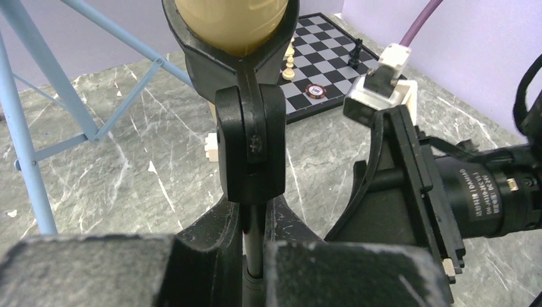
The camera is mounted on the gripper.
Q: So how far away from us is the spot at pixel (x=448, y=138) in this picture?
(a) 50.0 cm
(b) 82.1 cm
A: (a) 50.0 cm
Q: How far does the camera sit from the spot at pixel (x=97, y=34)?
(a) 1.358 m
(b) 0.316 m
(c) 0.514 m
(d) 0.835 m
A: (c) 0.514 m
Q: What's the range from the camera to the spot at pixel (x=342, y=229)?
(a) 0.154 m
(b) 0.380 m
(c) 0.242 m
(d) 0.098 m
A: (a) 0.154 m
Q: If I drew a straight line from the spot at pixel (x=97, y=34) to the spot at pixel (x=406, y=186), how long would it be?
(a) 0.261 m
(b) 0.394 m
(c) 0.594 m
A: (c) 0.594 m
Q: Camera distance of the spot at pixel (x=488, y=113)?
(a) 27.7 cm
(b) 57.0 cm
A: (b) 57.0 cm
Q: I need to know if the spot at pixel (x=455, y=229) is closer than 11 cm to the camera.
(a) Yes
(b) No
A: (b) No
